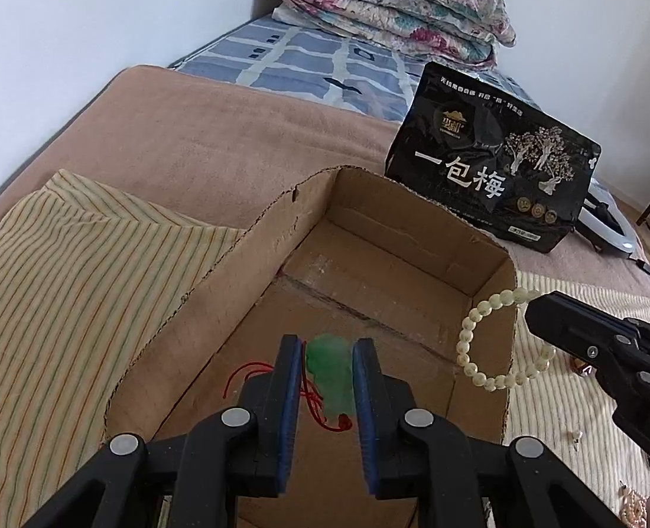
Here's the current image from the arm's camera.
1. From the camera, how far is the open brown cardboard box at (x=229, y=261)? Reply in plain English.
Roughly 8 inches from the viewpoint.
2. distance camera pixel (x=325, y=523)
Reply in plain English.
Estimated at 6 inches.
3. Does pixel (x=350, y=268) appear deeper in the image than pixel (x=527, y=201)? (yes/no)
No
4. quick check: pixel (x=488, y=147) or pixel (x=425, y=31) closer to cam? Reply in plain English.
Pixel (x=488, y=147) is the nearer one.
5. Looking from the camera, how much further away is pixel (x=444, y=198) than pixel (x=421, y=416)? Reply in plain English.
Close to 12 inches.
